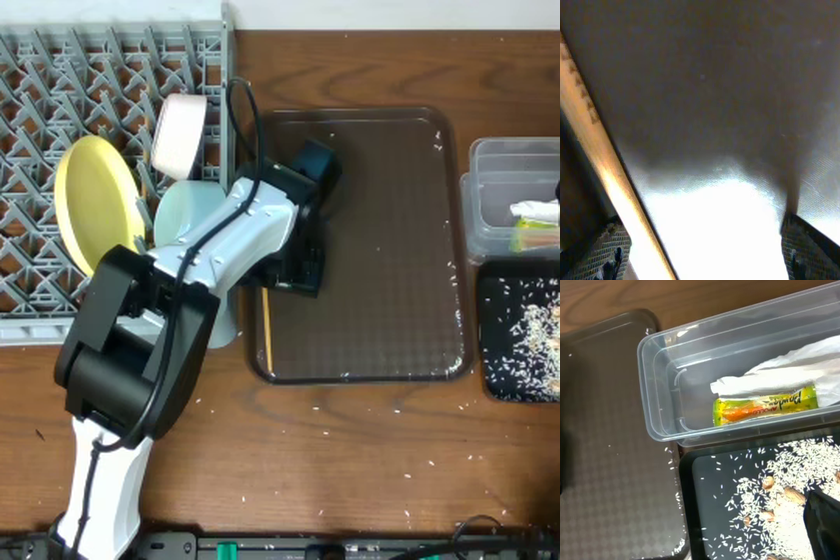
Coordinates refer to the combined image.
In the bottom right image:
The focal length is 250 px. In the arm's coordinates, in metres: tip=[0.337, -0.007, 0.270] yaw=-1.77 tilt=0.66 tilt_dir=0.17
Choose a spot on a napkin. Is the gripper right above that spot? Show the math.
Napkin: at (820, 361)
Going straight down, the gripper lands at: (730, 477)
Offset right in the image ~ 0.123 m
Offset up in the image ~ 0.152 m
Image right, in the arm's axes = (cos(yaw), sin(yaw)) = (cos(-1.77), sin(-1.77)) = (-0.198, -0.980)
Image up, in the arm's axes = (-sin(yaw), cos(yaw)) = (0.980, -0.198)
Move = offset right * image right + offset up * image up = 0.123 * (-0.198, -0.980) + 0.152 * (0.980, -0.198) = (0.125, -0.151) m
Target = tip + move = (0.337, -0.007) + (0.125, -0.151) = (0.462, -0.158) m
Distance to move = sqrt(0.125**2 + (-0.151)**2) = 0.196 m
Lined up (within 0.02 m)? 0.196 >= 0.02, so no
